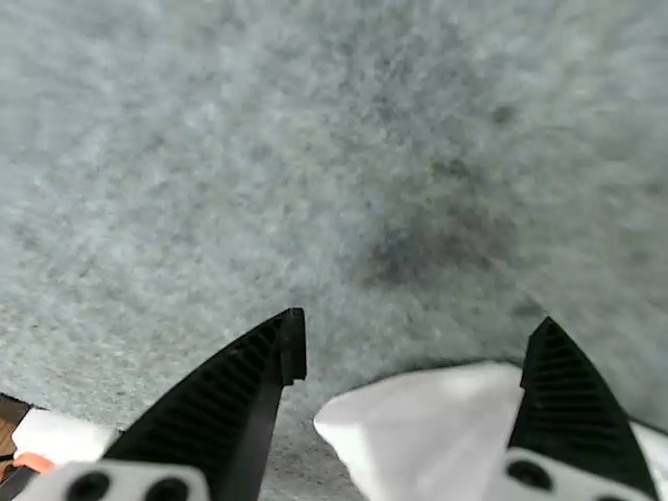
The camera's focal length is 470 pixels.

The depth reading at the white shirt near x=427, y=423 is 17.7 centimetres.
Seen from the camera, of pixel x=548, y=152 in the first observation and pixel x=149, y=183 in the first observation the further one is pixel x=149, y=183 in the first observation.
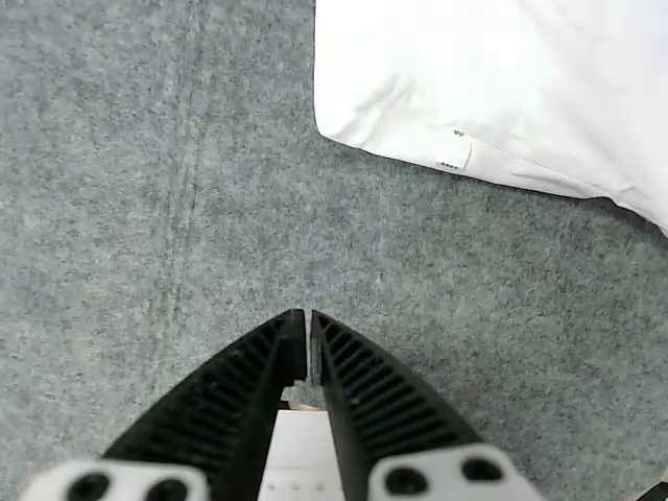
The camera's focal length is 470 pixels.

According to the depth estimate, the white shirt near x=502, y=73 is 20.7 centimetres from the camera.
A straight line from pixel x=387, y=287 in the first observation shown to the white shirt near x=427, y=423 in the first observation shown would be 7.1 centimetres long.
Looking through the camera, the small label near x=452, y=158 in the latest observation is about 21.5 centimetres away.
